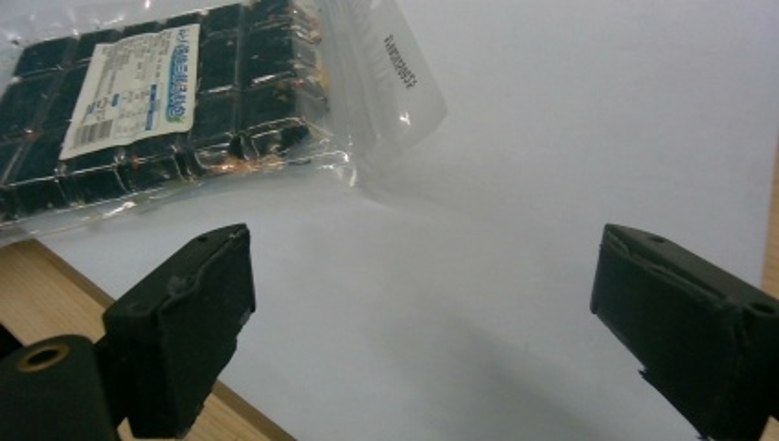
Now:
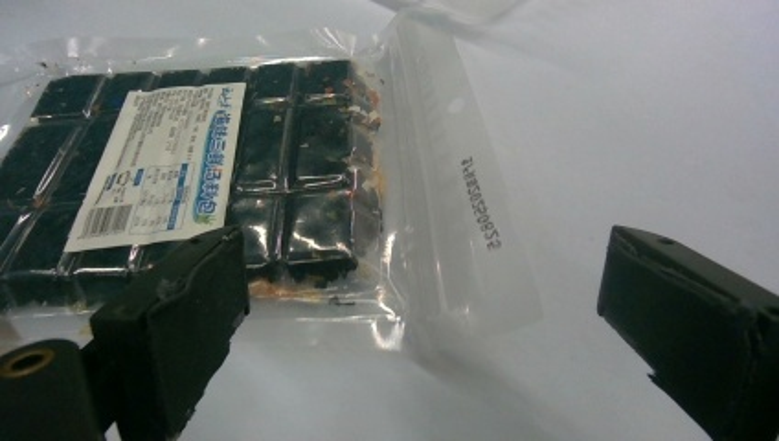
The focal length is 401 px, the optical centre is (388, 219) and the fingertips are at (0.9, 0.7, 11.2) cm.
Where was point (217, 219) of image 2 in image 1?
[187, 118]
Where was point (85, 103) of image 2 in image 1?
[59, 60]
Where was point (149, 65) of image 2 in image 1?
[111, 24]
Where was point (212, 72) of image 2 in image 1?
[168, 21]
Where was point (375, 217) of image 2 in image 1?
[322, 101]
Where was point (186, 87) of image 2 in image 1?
[147, 33]
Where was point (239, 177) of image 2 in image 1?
[202, 87]
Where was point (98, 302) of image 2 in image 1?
[95, 197]
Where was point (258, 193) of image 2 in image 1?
[219, 95]
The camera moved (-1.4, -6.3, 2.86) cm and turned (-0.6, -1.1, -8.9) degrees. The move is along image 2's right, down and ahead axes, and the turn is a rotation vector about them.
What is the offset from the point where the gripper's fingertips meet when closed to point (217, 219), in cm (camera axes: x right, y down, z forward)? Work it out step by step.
Match in image 1: (187, 118)
Lens distortion: small
Corrected for the turn = (187, 118) rotated by (0.6, 1.1, 8.9) degrees = (214, 85)
Disparity in y = 85 - 219 = -134 px
Pixels from centre = 85 - 219 = -134 px
Depth = (focal length · move down - pixels from centre · move ahead) / disparity = (401 · (-6.3) - (-134) · 2.86) / (-134) = (-2526.3 - (-383.24)) / (-134) = -2143.06 / (-134) = 16.0 cm
Right of the camera = (x - centre x) · depth / focal length = (217 - 388) · 16.0 / 401 = -6.8 cm
Down from the camera = (y - centre y) · depth / focal length = (219 - 219) · 16.0 / 401 = 0.0 cm
From the fingertips = (right, down, depth) - fingertips = (-6.8, 0.0, 16.0) - (0.9, 0.7, 11.2) = (-7.7, -0.7, 4.8) cm
Would the fingertips close on that exact spot? no
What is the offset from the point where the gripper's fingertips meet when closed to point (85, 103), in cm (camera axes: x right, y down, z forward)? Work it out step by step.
Match in image 1: (59, 60)
Lens distortion: small
Corrected for the turn = (59, 60) rotated by (0.6, 1.1, 8.9) degrees = (99, 10)
Disparity in y = 10 - 103 = -93 px
Pixels from centre = 10 - 219 = -209 px
Depth = (focal length · move down - pixels from centre · move ahead) / disparity = (401 · (-6.3) - (-209) · 2.86) / (-93) = (-2526.3 - (-597.74)) / (-93) = -1928.56 / (-93) = 20.7 cm
Right of the camera ≈ -15.8 cm
Down from the camera ≈ -6.1 cm
From the fingertips = (right, down, depth) - fingertips = (-15.8, -6.1, 20.7) - (0.9, 0.7, 11.2) = (-16.7, -6.8, 9.5) cm
Would the fingertips close on that exact spot? no
